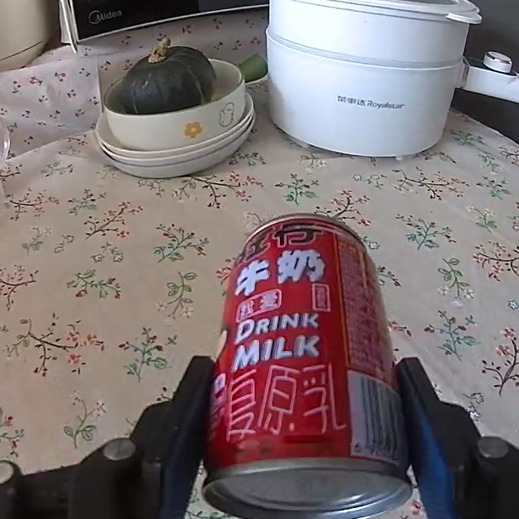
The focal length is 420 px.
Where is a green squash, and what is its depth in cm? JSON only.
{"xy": [170, 103], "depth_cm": 36.9}
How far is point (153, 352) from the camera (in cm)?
27.2
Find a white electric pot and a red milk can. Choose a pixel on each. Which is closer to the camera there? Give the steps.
White electric pot: at (362, 69), depth ≈ 36.3 cm
Red milk can: at (308, 350), depth ≈ 9.4 cm
Depths: 9.4 < 36.3
Closer to the camera: red milk can
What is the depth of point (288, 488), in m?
0.08
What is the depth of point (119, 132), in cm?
37.3
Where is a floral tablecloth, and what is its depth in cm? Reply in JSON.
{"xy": [81, 310], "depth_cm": 29.1}
